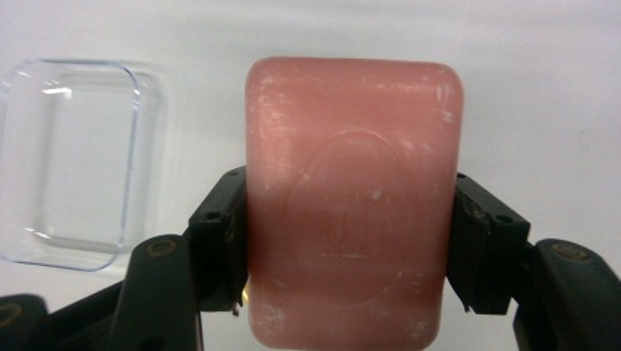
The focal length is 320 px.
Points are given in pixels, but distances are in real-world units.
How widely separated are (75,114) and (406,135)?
252mm

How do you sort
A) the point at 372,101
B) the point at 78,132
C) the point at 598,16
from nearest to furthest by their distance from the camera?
1. the point at 372,101
2. the point at 598,16
3. the point at 78,132

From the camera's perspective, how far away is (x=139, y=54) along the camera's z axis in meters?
0.225

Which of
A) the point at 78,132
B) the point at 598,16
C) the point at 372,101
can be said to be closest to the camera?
the point at 372,101

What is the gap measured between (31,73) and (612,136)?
0.391 metres

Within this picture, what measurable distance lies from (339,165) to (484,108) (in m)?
0.171

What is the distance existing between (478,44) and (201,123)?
0.614 ft

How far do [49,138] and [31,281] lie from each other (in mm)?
105

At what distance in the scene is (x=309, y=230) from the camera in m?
0.070

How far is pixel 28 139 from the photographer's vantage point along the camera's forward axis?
0.232m

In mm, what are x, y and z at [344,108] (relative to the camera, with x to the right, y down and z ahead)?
(7, -14, 65)

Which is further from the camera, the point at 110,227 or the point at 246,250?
the point at 110,227

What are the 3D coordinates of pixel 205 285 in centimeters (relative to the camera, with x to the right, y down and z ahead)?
(-2.2, 2.3, 6.6)

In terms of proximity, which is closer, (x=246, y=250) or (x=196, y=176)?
(x=246, y=250)

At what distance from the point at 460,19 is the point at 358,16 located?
0.065m

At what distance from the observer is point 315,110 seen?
66mm

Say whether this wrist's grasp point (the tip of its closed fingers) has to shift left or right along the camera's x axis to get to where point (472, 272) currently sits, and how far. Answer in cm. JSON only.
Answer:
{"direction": "right", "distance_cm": 2.7}

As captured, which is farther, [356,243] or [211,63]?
[211,63]

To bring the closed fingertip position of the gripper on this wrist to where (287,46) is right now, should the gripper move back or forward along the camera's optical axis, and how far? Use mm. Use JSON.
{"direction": "forward", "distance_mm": 101}

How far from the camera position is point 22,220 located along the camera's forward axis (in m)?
0.232

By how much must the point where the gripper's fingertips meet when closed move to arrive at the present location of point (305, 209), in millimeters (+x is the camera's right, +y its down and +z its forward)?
(-10, 1, -43)

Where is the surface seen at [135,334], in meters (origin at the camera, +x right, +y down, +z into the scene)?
(-0.024, 0.022, 0.043)

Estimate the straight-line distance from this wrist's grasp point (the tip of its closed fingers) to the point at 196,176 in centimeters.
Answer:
13.6

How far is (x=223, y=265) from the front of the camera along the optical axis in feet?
0.218

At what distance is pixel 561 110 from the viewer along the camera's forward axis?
0.630ft

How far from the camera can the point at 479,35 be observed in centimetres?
19.9

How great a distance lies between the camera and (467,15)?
200mm
